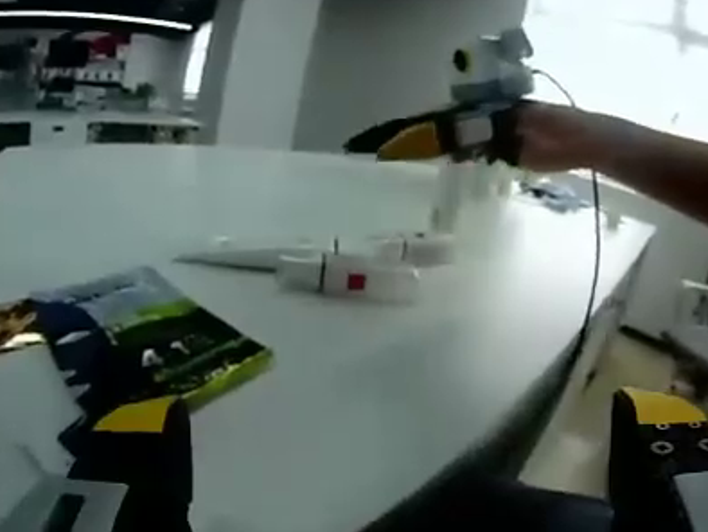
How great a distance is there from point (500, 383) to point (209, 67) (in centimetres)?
340.6

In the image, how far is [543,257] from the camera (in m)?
0.553

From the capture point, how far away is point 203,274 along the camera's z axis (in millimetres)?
321

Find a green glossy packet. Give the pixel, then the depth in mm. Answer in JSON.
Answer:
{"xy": [144, 335], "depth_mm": 219}

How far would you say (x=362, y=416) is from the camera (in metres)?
0.199

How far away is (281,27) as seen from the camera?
265.9 cm

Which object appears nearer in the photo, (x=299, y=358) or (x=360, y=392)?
(x=360, y=392)

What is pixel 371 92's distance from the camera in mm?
3264

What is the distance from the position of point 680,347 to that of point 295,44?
332.8 cm

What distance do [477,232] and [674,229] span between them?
2.006 metres

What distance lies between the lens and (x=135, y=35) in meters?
4.148

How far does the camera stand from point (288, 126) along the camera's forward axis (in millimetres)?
3123

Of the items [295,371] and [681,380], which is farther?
[681,380]

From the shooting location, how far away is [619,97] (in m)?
1.817

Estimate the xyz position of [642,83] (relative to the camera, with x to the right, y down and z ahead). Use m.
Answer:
(1.800, -1.113, 1.679)

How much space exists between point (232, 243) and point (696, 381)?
2120 millimetres

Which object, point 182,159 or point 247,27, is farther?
point 247,27

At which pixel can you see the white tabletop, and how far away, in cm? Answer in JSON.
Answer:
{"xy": [396, 403], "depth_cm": 21.2}

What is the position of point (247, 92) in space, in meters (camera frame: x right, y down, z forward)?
(-0.888, -1.356, 2.746)
